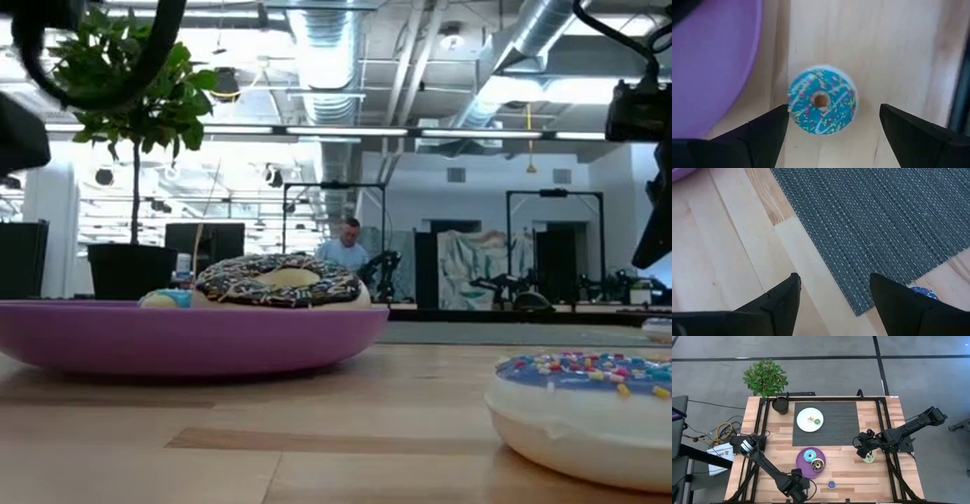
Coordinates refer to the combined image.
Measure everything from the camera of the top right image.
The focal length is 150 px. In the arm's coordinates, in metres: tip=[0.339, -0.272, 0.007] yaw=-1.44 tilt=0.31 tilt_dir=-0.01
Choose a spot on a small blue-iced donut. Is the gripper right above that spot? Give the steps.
Small blue-iced donut: pixel (821, 100)
Spot straight below the gripper: (836, 112)
Gap right in the image ≈ -0.011 m
Gap up in the image ≈ 0.010 m
Image right, in the arm's axes = (cos(yaw), sin(yaw)) = (cos(-1.44), sin(-1.44)) = (0.130, -0.991)
Image up, in the arm's axes = (-sin(yaw), cos(yaw)) = (0.991, 0.130)
Move = gap right × image right + gap up × image up = -0.011 × (0.130, -0.991) + 0.010 × (0.991, 0.130) = (0.008, 0.012) m
Goal = tip + move = (0.339, -0.272) + (0.008, 0.012) = (0.347, -0.260) m
Distance to move = √(0.008² + 0.012²) = 0.014 m
Lined up (within 0.02 m)? 0.014 < 0.02, so yes
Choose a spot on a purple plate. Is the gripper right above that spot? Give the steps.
Purple plate: pixel (714, 61)
Spot straight below the gripper: (836, 112)
Gap right in the image ≈ -0.085 m
Gap up in the image ≈ 0.036 m
Image right, in the arm's axes = (cos(yaw), sin(yaw)) = (cos(-1.44), sin(-1.44)) = (0.130, -0.991)
Image up, in the arm's axes = (-sin(yaw), cos(yaw)) = (0.991, 0.130)
Move = gap right × image right + gap up × image up = -0.085 × (0.130, -0.991) + 0.036 × (0.991, 0.130) = (0.025, 0.089) m
Goal = tip + move = (0.339, -0.272) + (0.025, 0.089) = (0.364, -0.183) m
Distance to move = √(0.025² + 0.089²) = 0.092 m
Lined up (within 0.02 m)? 0.092 ≥ 0.02, so no
